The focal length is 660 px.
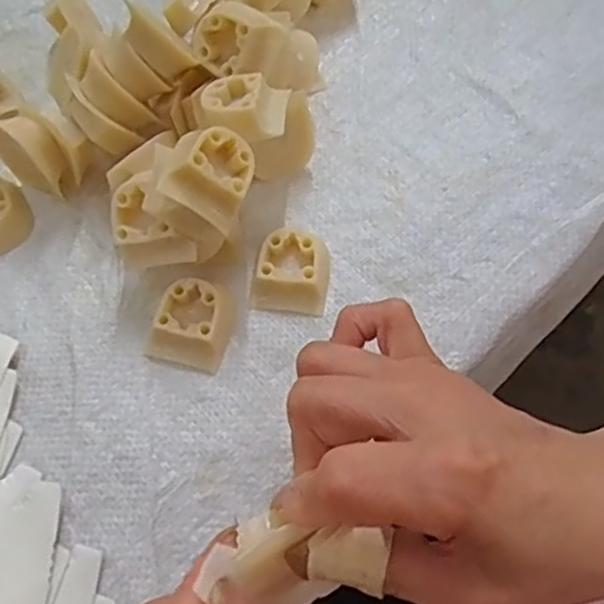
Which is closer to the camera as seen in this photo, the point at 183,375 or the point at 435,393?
the point at 435,393

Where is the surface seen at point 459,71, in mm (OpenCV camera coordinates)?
(93, -137, 387)

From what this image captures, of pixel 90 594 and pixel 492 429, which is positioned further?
pixel 90 594

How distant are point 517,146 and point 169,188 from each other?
0.20 m

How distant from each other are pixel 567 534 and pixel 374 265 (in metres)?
0.18

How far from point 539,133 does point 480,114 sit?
0.03 meters

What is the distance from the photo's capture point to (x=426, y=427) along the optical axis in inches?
7.62

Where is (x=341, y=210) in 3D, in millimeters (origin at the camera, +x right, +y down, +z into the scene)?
(21, -50, 358)

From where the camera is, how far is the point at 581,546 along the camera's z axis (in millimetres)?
190

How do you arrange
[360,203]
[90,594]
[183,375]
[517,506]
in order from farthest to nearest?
1. [360,203]
2. [183,375]
3. [90,594]
4. [517,506]

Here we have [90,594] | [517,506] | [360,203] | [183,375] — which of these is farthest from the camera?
[360,203]

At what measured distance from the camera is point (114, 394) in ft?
1.05

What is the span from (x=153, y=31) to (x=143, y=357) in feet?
0.53

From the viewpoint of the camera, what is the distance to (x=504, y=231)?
35.0 centimetres

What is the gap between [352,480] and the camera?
17.5cm

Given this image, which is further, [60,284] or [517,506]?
[60,284]

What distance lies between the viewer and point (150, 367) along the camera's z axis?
1.071 feet

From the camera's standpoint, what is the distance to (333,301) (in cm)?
33.8

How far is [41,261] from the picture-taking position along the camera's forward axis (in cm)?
34.7

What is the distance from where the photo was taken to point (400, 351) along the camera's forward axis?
237 millimetres

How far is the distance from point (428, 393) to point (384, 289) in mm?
142

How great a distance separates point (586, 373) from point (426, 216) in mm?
852

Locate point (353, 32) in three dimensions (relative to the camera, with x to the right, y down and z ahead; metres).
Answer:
(0.032, -0.167, 0.402)
